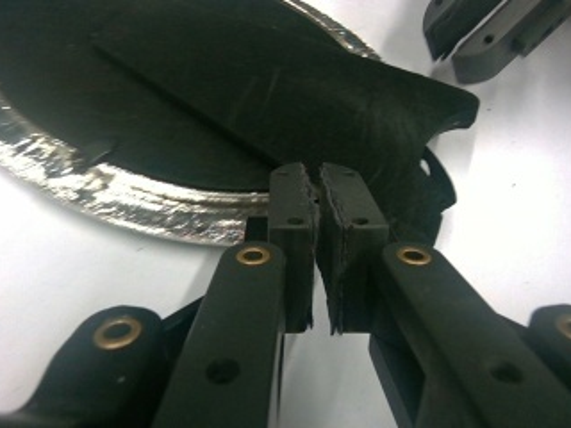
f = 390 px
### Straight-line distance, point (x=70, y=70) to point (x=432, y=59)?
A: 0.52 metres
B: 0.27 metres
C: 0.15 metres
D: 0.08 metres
C

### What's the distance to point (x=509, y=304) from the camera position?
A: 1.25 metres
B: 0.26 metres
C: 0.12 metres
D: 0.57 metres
C

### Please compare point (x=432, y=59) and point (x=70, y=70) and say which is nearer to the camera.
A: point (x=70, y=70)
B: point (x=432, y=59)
A

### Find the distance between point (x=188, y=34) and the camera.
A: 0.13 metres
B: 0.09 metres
A

